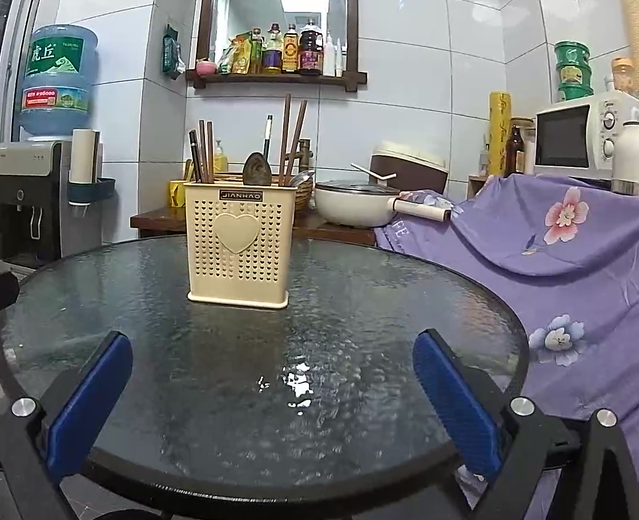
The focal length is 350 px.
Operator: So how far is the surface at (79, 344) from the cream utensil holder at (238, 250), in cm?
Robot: ~22.3 cm
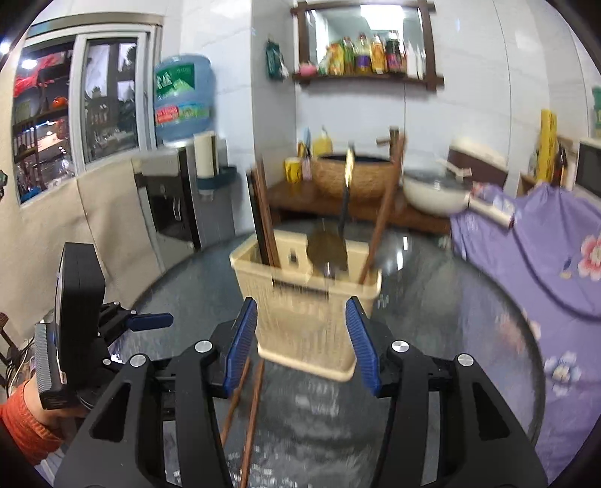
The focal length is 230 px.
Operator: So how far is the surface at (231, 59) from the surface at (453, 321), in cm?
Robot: ~117.6 cm
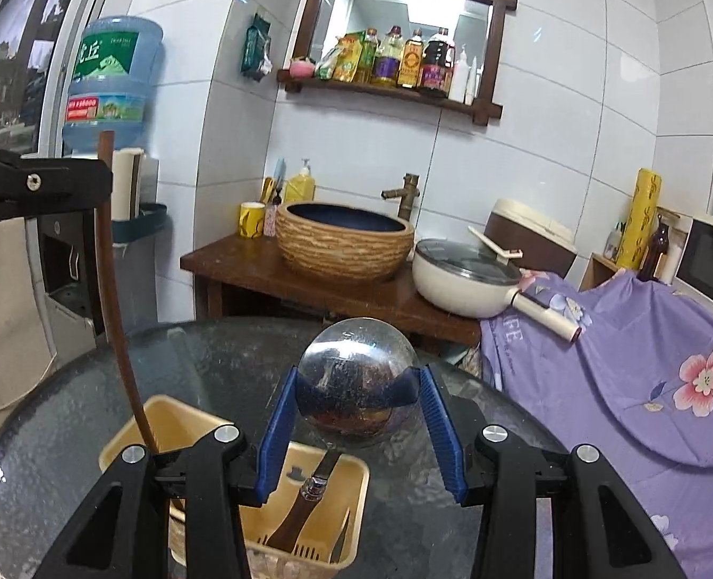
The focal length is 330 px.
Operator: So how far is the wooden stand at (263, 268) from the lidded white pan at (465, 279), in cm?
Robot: ~49.9 cm
